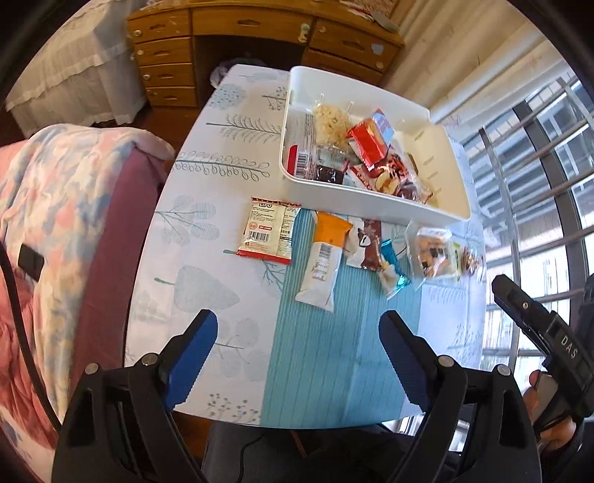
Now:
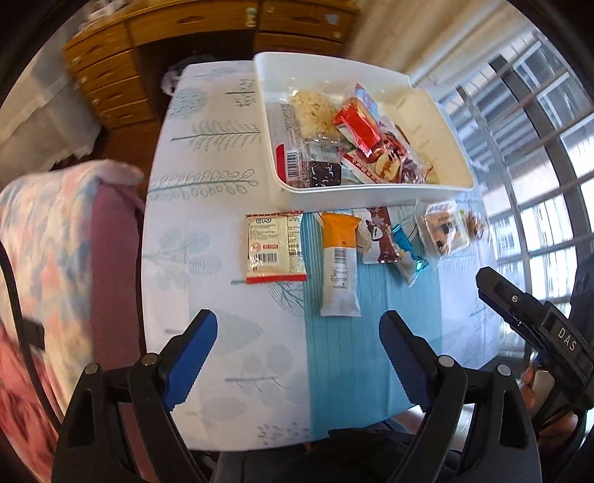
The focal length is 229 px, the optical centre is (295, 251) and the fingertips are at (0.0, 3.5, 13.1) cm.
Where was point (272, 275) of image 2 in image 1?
[260, 252]
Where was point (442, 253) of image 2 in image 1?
[426, 275]
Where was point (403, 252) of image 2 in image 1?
[387, 264]
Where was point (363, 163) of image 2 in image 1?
[366, 177]
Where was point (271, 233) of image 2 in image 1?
[269, 217]
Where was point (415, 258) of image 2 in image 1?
[398, 272]
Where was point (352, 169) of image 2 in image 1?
[355, 181]
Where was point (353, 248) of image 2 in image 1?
[339, 248]
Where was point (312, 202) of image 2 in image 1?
[311, 197]
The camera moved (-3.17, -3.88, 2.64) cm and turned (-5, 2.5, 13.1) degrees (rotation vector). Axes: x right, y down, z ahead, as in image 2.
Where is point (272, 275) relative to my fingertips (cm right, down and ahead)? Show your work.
In image 1: (260, 252)
Lens distortion: small
Without the rotation = (260, 252) rotated by (5, -2.5, -13.1) degrees = (249, 241)
Shift in y = 241 - 275 = -34 px
Pixels from centre = 241 - 251 = -10 px
Depth = (focal length · move down - pixels from centre · move ahead) / shift = (229 · (-3.88) - (-10) · 2.64) / (-34) = (-888.52 - (-26.4)) / (-34) = -862.12 / (-34) = 25.4 cm
Right of the camera = (x - centre x) · depth / focal length = (272 - 295) · 25.4 / 229 = -2.6 cm
Down from the camera = (y - centre y) · depth / focal length = (275 - 251) · 25.4 / 229 = 2.7 cm
From the fingertips = (right, down, depth) - fingertips = (-2.6, 2.7, 25.4) - (0.0, 3.5, 13.1) = (-2.6, -0.8, 12.3) cm
Between the fingers? no
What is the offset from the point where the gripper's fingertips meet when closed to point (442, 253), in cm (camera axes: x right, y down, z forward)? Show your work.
In image 1: (426, 275)
Lens distortion: too large to triangulate
Depth ≈ 28.5 cm
Right of the camera ≈ 21.5 cm
Down from the camera ≈ 0.3 cm
From the fingertips = (right, down, depth) - fingertips = (21.5, 0.3, 28.5) - (0.0, 3.5, 13.1) = (21.5, -3.2, 15.4) cm
Between the fingers? no
